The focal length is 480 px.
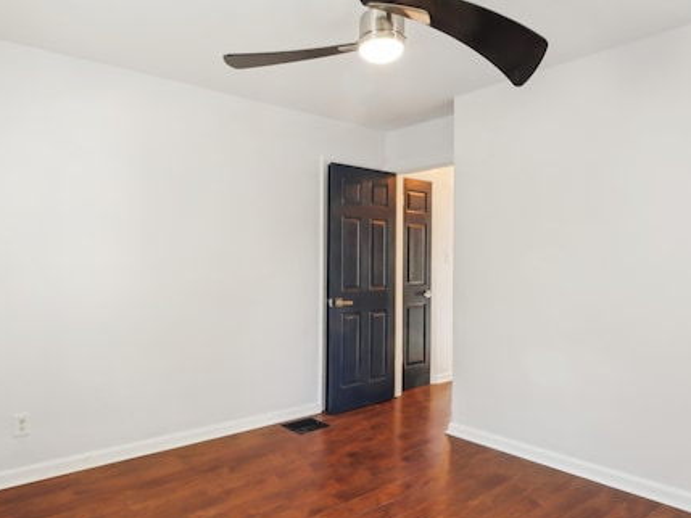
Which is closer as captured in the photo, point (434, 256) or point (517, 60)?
point (517, 60)

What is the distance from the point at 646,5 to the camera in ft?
8.44

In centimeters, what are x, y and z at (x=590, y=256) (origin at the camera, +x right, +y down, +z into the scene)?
(151, -1, 316)

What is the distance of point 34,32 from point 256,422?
3.04 m

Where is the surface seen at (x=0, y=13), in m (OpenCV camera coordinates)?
(-1.79, -1.27, 2.36)

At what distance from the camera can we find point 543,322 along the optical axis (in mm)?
3360

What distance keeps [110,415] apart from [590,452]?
3.07m

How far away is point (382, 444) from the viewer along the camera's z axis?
3.53m

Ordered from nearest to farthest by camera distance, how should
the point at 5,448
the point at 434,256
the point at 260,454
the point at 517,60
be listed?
the point at 517,60 → the point at 5,448 → the point at 260,454 → the point at 434,256

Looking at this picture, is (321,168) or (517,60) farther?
(321,168)

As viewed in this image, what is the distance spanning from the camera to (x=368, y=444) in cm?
352

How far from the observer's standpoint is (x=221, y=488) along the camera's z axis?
276 cm

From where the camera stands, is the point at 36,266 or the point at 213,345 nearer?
the point at 36,266

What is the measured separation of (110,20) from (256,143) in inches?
59.1

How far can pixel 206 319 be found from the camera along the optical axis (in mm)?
3529

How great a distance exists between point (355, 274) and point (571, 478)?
2.22 meters

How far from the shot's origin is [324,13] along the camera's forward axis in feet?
8.07

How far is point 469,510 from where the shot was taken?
265 centimetres

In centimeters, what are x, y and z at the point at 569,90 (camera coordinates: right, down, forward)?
(142, -108, 326)

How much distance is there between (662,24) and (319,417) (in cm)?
352

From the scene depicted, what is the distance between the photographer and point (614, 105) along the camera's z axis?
307 cm

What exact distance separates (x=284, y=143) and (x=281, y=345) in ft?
5.55

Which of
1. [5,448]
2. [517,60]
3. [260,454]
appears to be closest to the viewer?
[517,60]
